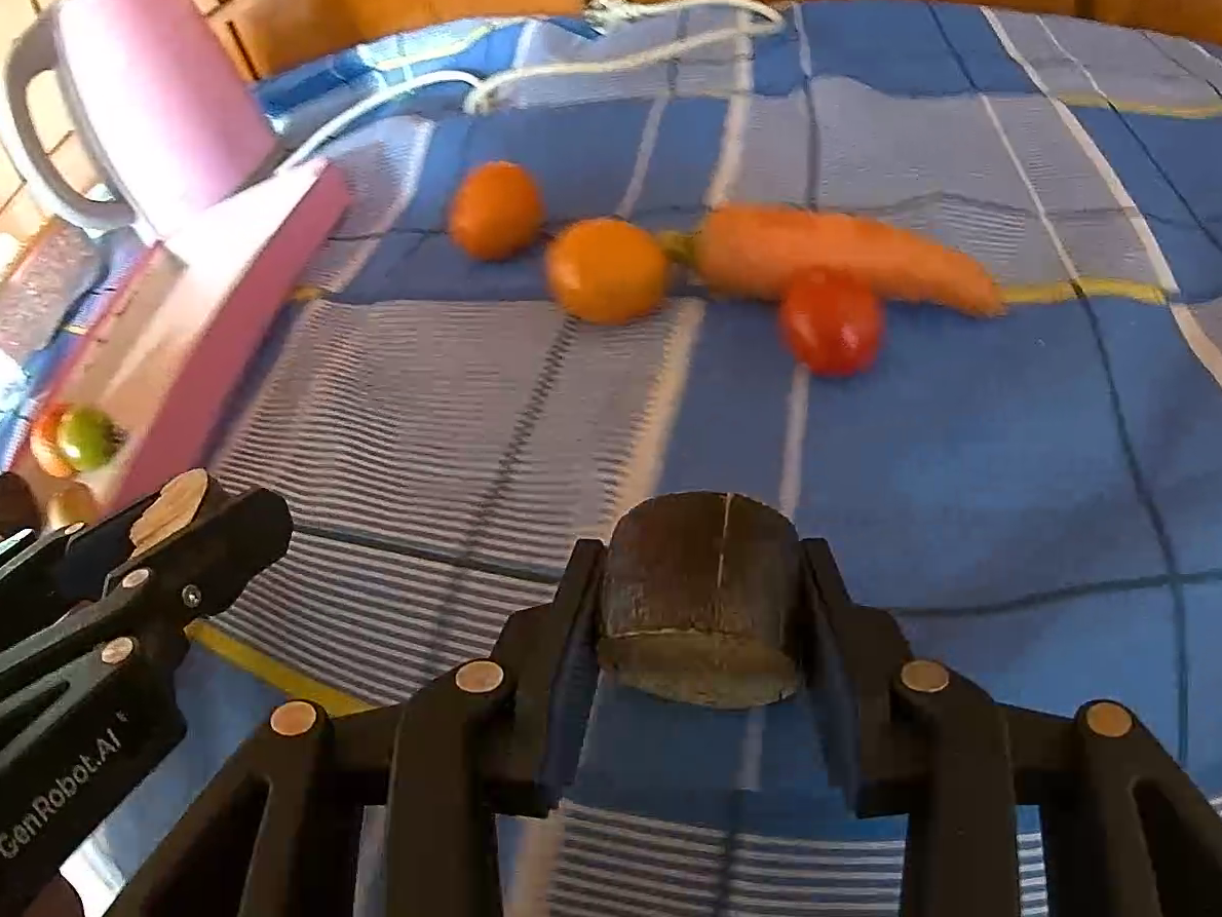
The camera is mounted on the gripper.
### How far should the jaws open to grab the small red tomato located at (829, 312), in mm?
29mm

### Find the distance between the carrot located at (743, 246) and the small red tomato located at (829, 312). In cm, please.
3.9cm

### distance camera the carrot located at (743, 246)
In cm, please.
19.0cm

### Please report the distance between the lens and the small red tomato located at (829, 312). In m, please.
0.167m

